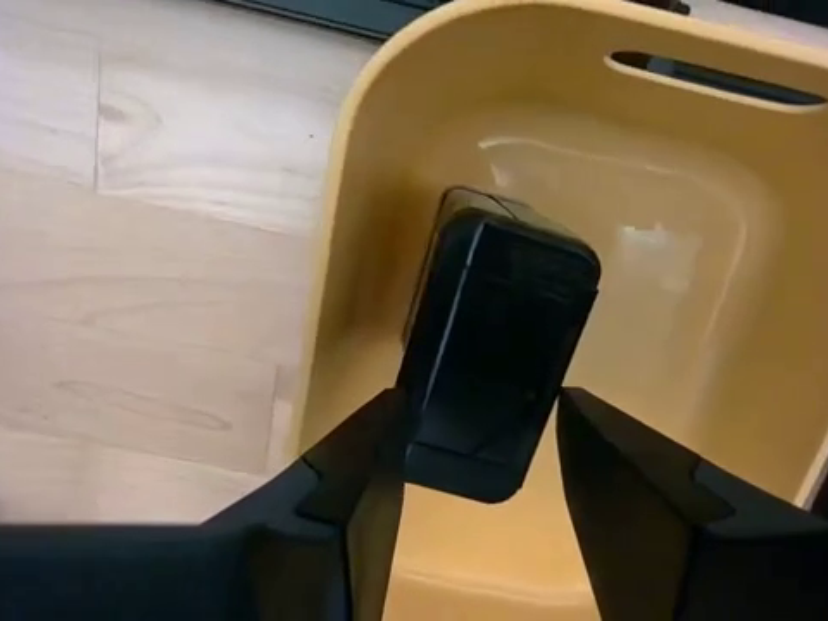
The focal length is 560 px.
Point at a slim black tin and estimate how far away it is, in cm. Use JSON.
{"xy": [497, 352], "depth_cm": 10.6}
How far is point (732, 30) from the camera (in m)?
0.09
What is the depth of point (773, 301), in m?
0.17
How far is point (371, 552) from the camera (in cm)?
7.2
